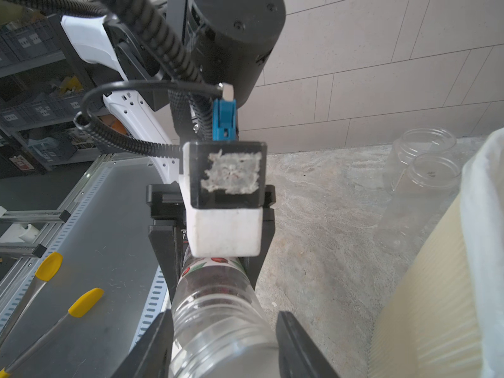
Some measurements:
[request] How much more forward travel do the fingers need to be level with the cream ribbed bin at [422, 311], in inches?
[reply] Roughly 2.4 in.
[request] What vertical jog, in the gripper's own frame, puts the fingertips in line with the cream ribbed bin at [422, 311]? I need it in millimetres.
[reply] The up/down offset of the cream ribbed bin at [422, 311] from the tool axis, in the gripper frame, is 72 mm down.
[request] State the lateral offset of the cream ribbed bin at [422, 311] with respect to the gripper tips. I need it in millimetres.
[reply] For the cream ribbed bin at [422, 311]: 170 mm to the right.
